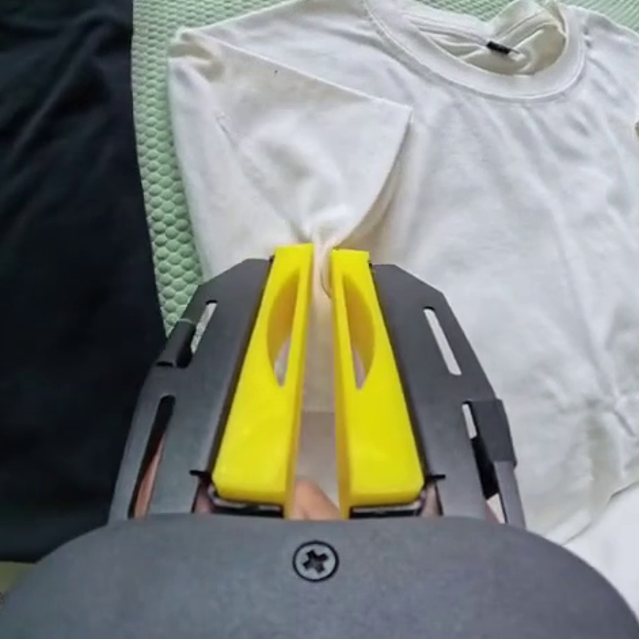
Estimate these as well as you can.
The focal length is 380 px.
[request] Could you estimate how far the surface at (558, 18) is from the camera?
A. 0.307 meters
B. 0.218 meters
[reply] B
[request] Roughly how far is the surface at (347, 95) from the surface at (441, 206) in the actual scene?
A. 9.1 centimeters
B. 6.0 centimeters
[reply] A
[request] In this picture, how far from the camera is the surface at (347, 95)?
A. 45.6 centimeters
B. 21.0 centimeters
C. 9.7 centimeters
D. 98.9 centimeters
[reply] B
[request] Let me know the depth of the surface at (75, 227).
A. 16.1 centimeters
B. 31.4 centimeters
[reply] A
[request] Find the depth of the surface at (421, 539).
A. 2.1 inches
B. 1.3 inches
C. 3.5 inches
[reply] A
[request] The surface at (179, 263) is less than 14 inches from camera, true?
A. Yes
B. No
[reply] A
